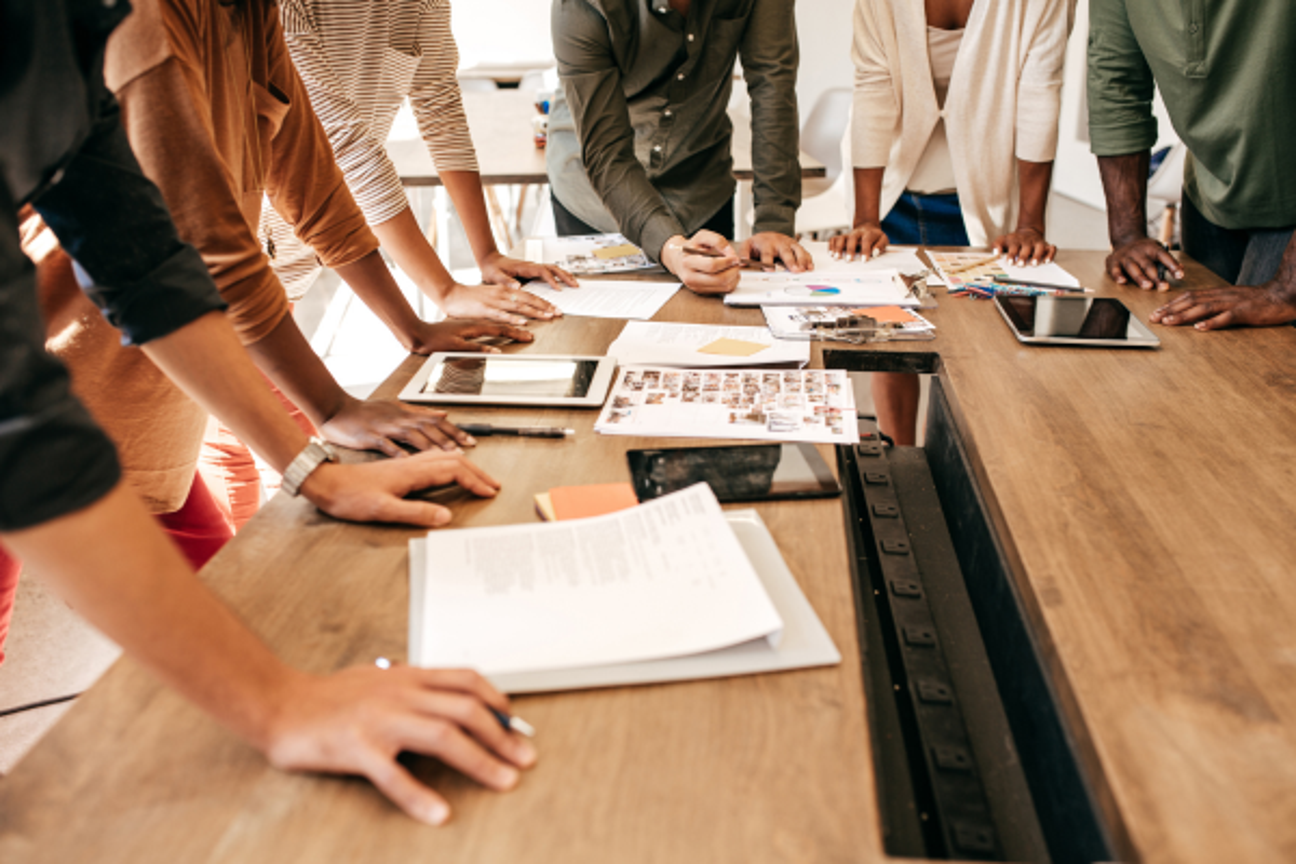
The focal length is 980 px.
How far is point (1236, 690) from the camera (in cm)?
62.6
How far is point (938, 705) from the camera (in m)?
0.741
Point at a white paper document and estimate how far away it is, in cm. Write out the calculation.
Location: (592, 588)
Opposite edges: (424, 605), (757, 575)
Span in pixels = √((757 - 424)² + (605 - 575)²) = 334 px
Physical span ≈ 23.4 cm
Distance from the camera = focal length · physical span / span in pixels = 980 · 23.4 / 334 = 68.7 cm
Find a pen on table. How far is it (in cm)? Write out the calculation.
Location: (495, 711)
Opposite edges: (376, 659), (534, 733)
Span in pixels = √((534 - 376)² + (733 - 659)²) = 174 px
Physical span ≈ 10.6 cm
Distance from the camera = focal length · physical span / span in pixels = 980 · 10.6 / 174 = 59.7 cm
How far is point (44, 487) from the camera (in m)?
0.503
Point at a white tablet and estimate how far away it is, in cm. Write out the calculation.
Location: (513, 381)
Opposite edges: (400, 392), (610, 379)
Span in pixels = √((610 - 400)² + (392 - 379)²) = 210 px
Physical span ≈ 22.5 cm
Distance from the camera = focal length · physical span / span in pixels = 980 · 22.5 / 210 = 105.0 cm
